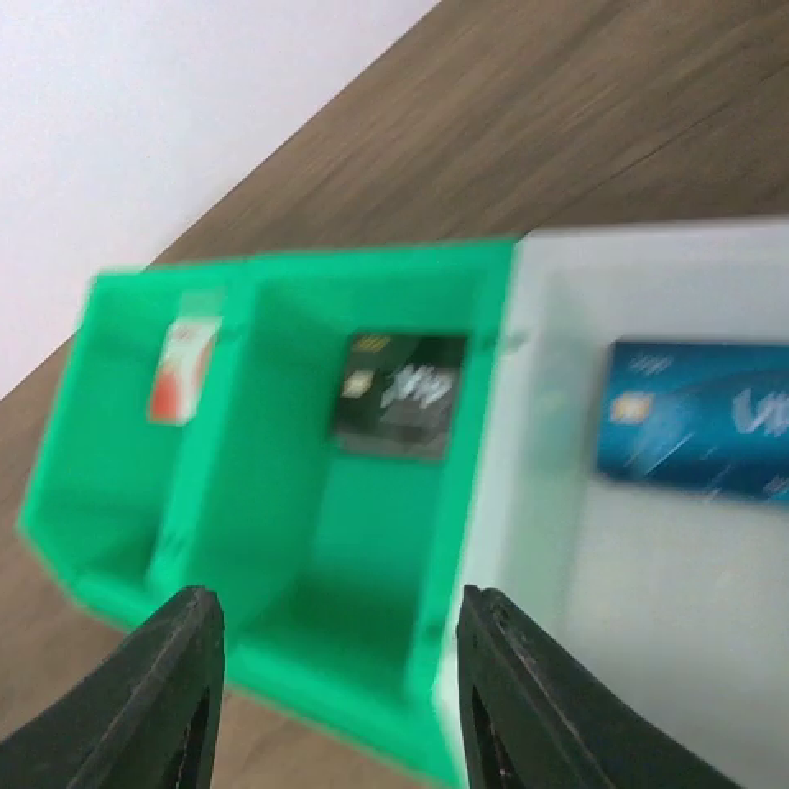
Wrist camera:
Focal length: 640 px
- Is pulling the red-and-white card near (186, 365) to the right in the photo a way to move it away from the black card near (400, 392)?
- No
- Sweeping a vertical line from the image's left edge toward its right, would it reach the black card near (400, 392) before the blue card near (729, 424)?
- Yes
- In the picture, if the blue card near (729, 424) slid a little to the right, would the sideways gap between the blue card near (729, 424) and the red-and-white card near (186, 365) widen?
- Yes
